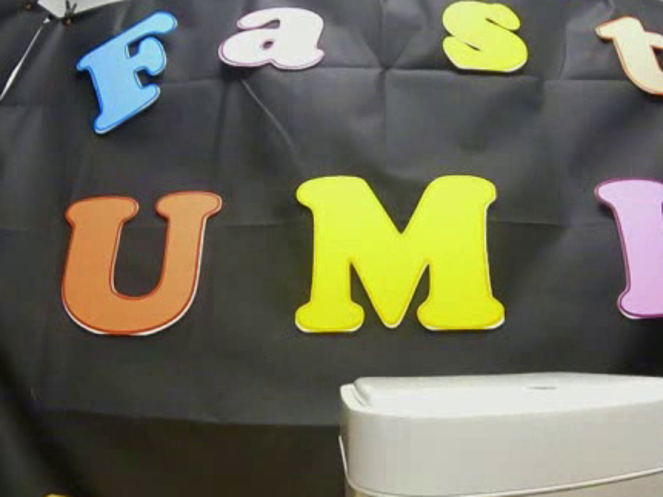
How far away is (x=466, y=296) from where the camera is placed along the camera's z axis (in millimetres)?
737

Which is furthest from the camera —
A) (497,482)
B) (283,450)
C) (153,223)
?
(153,223)

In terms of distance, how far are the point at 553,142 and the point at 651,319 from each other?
39.7 centimetres

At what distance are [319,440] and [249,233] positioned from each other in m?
0.382

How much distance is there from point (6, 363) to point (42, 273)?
0.615 ft

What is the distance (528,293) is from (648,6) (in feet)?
3.245

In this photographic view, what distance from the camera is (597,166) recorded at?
2.614ft

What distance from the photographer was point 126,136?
0.864 metres

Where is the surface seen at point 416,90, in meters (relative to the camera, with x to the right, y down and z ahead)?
(0.152, -0.343, 0.873)

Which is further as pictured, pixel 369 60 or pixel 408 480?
pixel 369 60

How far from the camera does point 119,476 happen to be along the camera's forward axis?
0.632 meters

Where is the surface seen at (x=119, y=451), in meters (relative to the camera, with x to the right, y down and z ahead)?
(-0.334, 0.339, 0.644)

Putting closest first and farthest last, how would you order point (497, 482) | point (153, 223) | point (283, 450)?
point (497, 482), point (283, 450), point (153, 223)

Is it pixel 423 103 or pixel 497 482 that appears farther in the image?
pixel 423 103

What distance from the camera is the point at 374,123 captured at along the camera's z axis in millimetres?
854

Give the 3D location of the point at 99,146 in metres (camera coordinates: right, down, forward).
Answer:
(-0.443, -0.236, 0.857)

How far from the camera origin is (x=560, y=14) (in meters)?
0.937

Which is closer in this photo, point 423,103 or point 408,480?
point 408,480

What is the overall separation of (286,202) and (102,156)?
38.2 centimetres

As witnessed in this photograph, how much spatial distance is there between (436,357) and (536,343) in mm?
162

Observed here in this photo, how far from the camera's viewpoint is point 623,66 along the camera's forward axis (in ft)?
2.869

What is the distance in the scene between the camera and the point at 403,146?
0.837m

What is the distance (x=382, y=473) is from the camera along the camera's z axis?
6.73 inches
